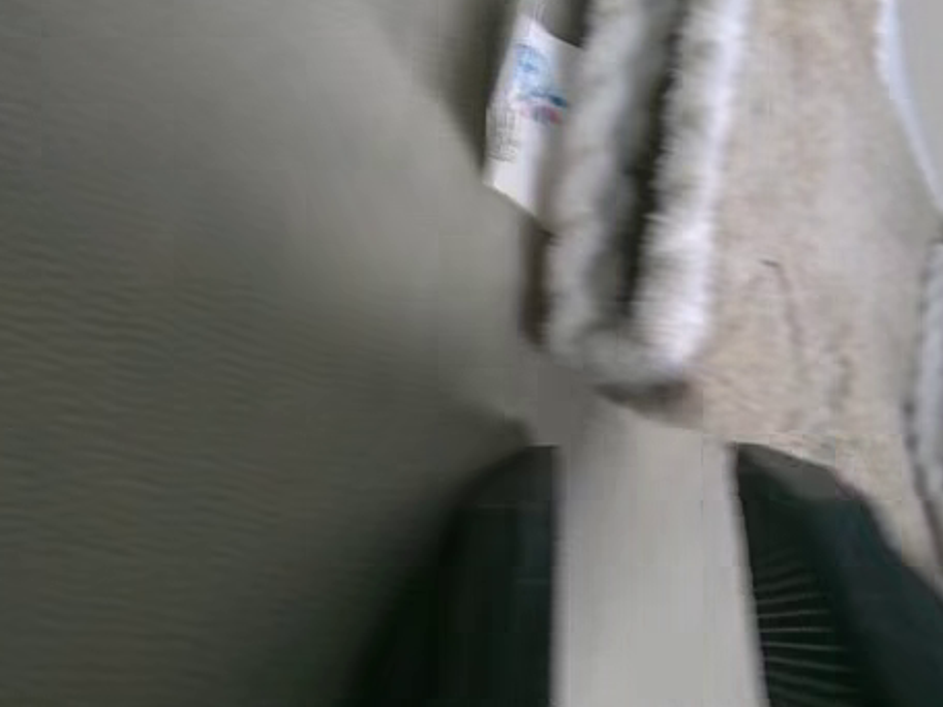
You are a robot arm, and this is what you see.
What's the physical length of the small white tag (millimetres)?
20 mm
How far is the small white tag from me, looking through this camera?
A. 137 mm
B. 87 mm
B
